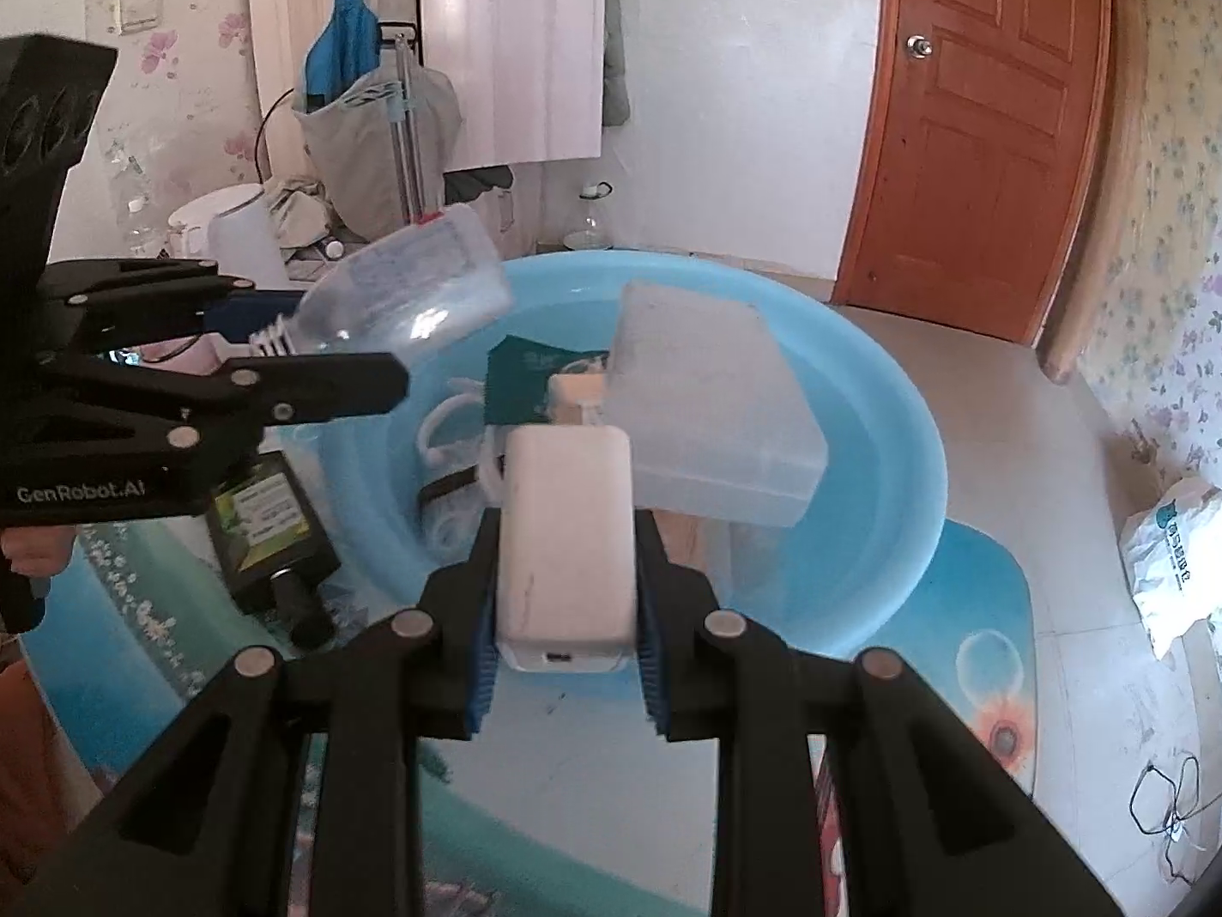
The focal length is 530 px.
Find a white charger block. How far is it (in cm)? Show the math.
Location: (567, 537)
Edges: (499, 549), (634, 549)
Apparent size = 634 - 499 = 135 px
Physical size ≈ 2.5 cm
Distance from the camera = focal length · physical size / apparent size = 530 · 2.5 / 135 = 9.8 cm
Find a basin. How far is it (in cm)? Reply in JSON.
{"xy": [902, 477], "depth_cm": 15.7}
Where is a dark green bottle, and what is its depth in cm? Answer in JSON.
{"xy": [275, 520], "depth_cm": 20.9}
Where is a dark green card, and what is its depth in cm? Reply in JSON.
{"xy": [524, 374], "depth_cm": 21.1}
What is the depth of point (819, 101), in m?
1.090
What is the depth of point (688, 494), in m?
0.138
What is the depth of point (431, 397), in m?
0.225
